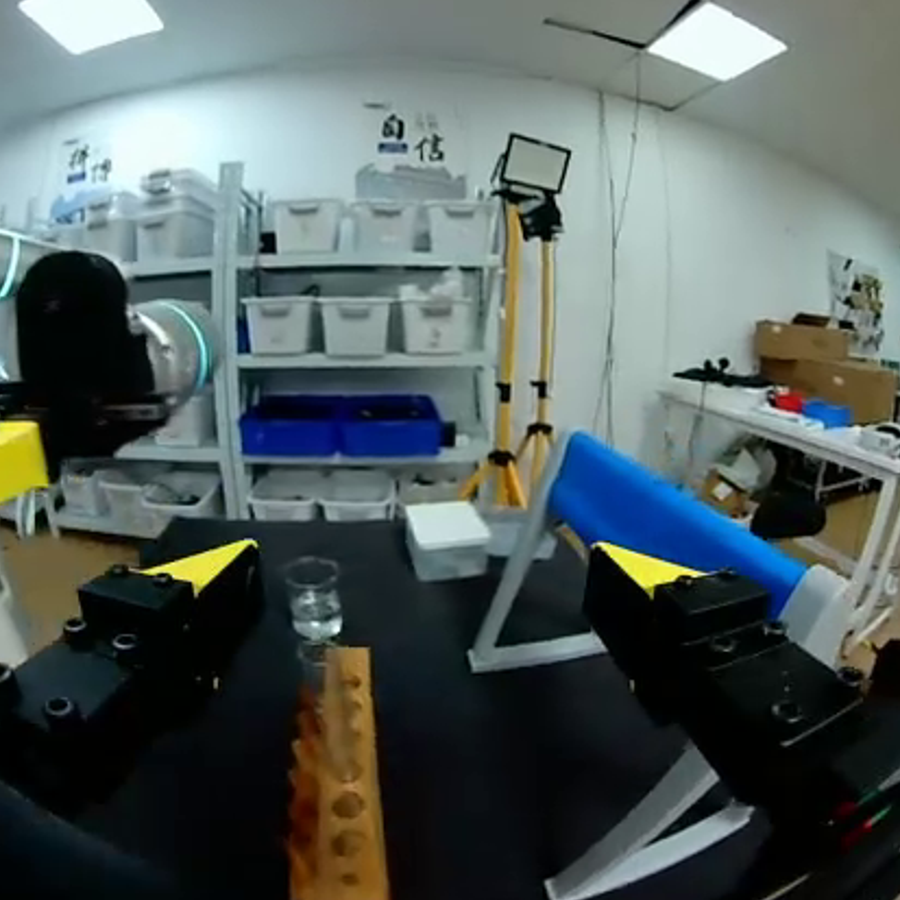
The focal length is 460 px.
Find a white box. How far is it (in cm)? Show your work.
Pixel: (354, 323)
Opposite edges: (323, 326), (388, 326)
Apparent size = 388 - 323 = 65 px
Actual size ~ 25.6 cm
Distance from the camera = focal length * actual size / apparent size = 460 * 25.6 / 65 = 181.2 cm
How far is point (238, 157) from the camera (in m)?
2.15
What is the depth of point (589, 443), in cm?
35.7
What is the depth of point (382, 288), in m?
2.24
